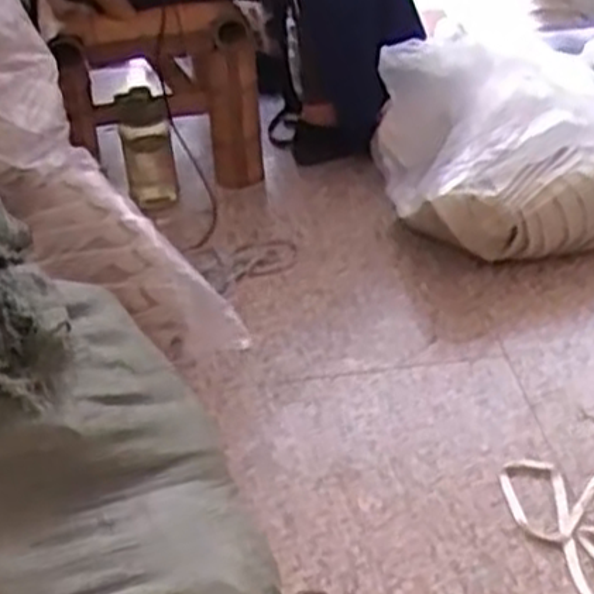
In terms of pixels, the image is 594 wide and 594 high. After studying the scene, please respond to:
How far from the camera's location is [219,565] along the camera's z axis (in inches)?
31.02

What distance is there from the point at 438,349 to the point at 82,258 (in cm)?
47.9

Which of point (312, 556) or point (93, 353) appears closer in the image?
point (93, 353)

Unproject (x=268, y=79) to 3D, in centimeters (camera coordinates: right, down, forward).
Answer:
(-5.8, -44.7, 201.0)

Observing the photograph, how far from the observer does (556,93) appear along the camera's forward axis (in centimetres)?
151.3

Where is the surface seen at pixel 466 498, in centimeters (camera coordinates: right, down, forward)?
(18.4, 21.8, 108.1)

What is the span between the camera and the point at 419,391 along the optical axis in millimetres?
1234

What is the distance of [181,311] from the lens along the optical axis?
1172 mm

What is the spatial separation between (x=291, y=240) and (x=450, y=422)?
42.5cm

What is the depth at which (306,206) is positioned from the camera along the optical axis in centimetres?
156.7

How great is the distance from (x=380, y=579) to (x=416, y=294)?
0.494m

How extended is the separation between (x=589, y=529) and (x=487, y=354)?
12.31 inches

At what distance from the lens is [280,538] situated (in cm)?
103.6

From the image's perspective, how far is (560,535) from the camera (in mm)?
1038

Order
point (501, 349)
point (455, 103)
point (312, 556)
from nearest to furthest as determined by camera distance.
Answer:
1. point (312, 556)
2. point (501, 349)
3. point (455, 103)

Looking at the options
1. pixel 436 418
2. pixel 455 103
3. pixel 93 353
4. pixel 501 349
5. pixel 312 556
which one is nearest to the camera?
pixel 93 353

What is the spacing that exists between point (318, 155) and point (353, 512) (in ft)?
2.650

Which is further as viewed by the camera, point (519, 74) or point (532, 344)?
point (519, 74)

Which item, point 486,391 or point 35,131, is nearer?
point 35,131

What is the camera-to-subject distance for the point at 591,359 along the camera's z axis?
1.272 metres

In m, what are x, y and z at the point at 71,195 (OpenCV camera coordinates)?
(-0.255, -0.115, 1.114)

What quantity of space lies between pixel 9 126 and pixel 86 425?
411 millimetres

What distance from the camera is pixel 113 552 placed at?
2.460ft
